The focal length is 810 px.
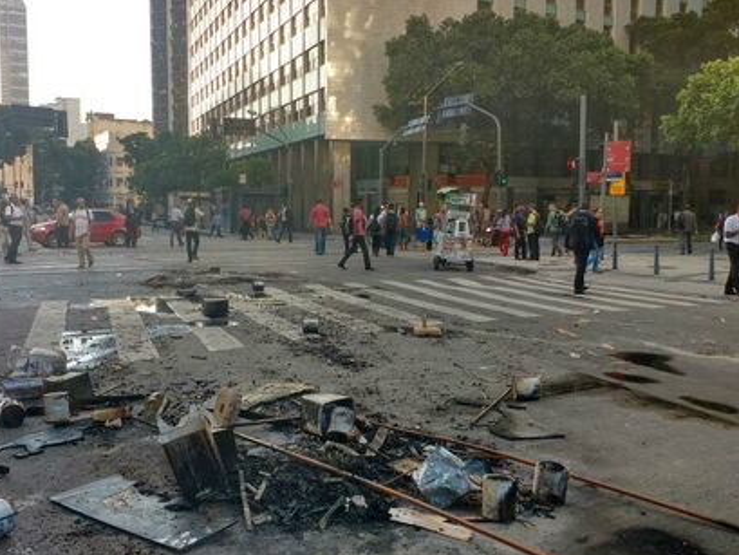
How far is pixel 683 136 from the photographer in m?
45.7

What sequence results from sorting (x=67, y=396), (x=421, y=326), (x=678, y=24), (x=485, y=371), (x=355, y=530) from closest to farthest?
1. (x=355, y=530)
2. (x=67, y=396)
3. (x=485, y=371)
4. (x=421, y=326)
5. (x=678, y=24)

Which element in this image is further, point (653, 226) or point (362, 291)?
point (653, 226)

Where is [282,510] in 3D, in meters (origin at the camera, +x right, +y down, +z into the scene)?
(-0.49, 1.32, 4.55)

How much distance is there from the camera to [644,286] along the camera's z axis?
18558 millimetres

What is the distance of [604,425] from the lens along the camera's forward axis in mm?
6598

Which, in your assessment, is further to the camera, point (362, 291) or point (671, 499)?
point (362, 291)

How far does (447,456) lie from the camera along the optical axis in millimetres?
5040

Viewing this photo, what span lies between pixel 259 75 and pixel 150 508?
224ft

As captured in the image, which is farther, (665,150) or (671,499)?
(665,150)

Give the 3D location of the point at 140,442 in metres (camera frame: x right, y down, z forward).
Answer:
(-1.68, 1.20, 5.81)

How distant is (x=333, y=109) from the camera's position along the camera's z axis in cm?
5293

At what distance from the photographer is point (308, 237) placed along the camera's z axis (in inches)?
1880

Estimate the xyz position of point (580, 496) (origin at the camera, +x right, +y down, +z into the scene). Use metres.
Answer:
(1.28, 1.33, 4.97)

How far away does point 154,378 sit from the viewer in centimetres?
790

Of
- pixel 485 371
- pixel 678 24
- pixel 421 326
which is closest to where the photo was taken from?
pixel 485 371

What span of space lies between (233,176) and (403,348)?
54.4 meters

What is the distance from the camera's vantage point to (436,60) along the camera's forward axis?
154ft

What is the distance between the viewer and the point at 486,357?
368 inches

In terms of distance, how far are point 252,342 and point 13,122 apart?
3996 cm

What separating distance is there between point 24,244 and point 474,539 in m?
33.9

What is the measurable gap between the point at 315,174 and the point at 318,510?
5393cm

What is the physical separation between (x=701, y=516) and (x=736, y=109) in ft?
137
